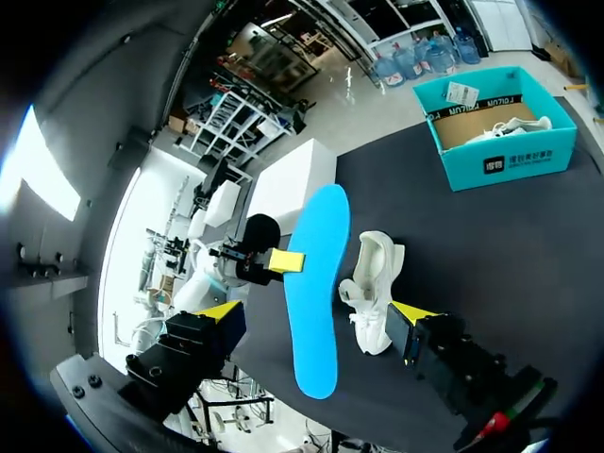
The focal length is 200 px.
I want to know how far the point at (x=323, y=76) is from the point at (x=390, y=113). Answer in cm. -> Around 299.8 cm, point to point.
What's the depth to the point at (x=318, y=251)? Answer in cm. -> 21.4 cm, roughly.
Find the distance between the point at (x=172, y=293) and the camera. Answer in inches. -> Looks like 129.7 in.
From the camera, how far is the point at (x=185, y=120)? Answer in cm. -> The camera is 321.2 cm from the point at (x=185, y=120).
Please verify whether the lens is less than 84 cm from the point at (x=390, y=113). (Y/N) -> N
